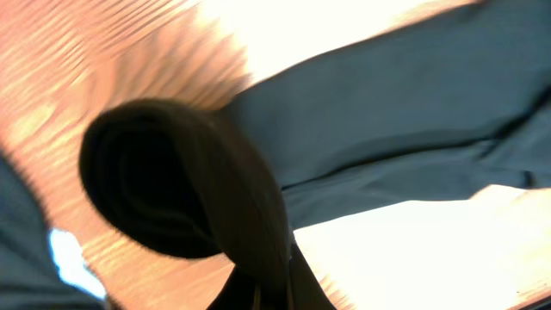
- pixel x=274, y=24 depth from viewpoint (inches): 8.6
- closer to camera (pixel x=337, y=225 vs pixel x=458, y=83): pixel x=458, y=83
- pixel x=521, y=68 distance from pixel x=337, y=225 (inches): 8.7
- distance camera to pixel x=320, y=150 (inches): 10.2
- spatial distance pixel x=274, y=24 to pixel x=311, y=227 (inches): 7.7
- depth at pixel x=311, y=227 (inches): 11.4
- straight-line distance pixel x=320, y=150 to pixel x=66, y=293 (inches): 10.9
